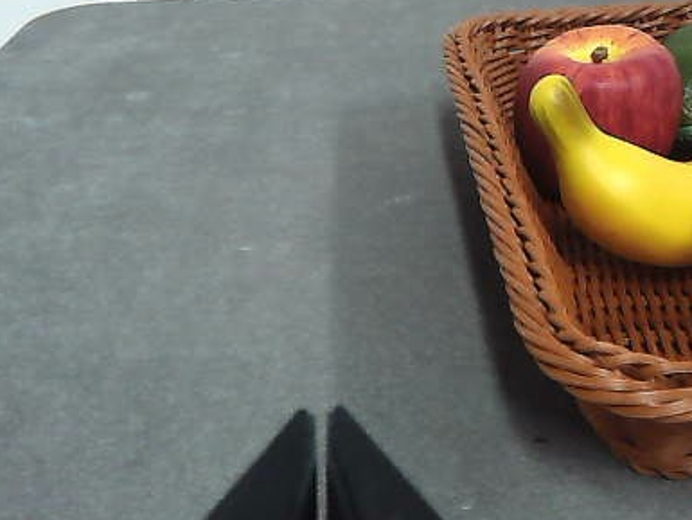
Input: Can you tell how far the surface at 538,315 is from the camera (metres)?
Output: 0.230 m.
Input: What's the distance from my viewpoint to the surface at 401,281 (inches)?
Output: 13.7 in.
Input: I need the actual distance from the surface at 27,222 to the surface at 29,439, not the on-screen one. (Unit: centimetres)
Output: 15.2 cm.
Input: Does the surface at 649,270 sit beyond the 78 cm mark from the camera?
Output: No.
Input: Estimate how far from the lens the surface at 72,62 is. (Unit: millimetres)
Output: 596 mm.
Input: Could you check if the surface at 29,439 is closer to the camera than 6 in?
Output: No.
